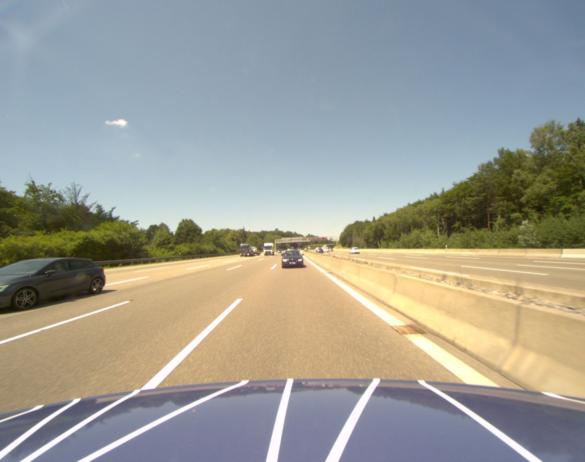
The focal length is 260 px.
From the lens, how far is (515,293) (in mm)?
8219

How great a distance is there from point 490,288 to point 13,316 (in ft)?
50.1

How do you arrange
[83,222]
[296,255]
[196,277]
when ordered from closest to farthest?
[196,277] < [296,255] < [83,222]

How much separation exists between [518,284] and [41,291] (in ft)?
54.7

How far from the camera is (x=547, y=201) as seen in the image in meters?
48.5

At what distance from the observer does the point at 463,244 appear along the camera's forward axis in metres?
59.1

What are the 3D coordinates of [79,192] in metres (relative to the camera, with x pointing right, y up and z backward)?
(-44.13, 7.68, -53.20)

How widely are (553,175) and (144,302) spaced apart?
6530 centimetres

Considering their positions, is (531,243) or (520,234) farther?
(520,234)

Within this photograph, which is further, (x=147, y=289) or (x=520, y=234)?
(x=520, y=234)

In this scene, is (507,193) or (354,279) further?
(507,193)

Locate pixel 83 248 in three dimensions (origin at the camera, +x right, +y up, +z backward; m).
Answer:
(-24.67, -2.13, -29.72)

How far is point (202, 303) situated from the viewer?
26.3 feet

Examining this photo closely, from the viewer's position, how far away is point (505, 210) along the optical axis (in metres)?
60.7

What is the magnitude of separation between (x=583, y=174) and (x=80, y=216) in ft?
308

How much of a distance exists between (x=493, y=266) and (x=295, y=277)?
14.7 metres

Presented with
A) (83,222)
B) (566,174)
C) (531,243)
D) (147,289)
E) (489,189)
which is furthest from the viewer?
(489,189)

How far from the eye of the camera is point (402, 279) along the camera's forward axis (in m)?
7.65

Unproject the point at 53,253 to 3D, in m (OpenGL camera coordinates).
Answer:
(-24.85, -2.47, -26.07)

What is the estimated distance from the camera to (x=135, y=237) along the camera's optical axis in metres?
38.5

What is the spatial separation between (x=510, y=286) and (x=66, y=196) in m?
66.3

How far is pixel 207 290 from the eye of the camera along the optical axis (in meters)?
10.6

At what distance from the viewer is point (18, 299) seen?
270 inches
